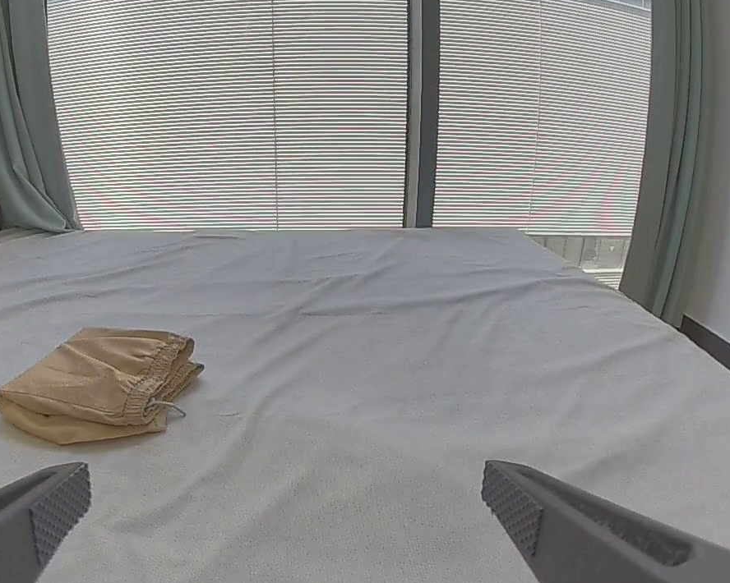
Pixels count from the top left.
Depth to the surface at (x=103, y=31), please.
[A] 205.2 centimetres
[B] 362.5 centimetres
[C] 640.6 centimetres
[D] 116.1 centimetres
D

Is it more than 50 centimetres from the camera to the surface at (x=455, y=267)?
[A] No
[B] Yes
B

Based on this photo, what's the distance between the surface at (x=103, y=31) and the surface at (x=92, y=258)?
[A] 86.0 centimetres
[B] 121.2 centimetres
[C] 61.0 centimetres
A

